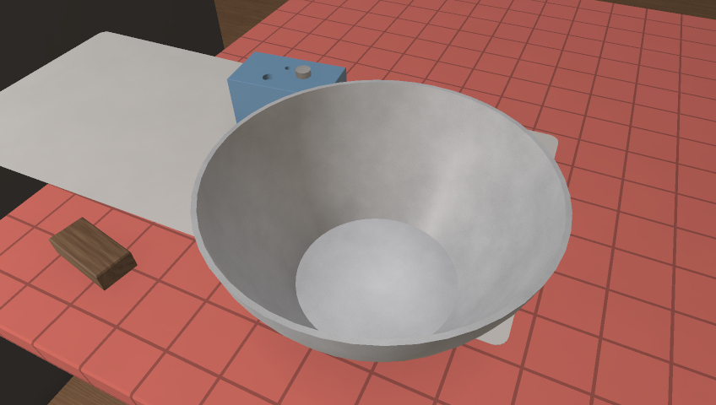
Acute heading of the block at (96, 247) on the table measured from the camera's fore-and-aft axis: 53 degrees
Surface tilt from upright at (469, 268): 33 degrees
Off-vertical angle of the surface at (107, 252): 90 degrees
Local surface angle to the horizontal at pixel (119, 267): 90 degrees
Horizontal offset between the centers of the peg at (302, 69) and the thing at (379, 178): 226mm
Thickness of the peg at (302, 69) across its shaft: 16mm
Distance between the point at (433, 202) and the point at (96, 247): 286mm
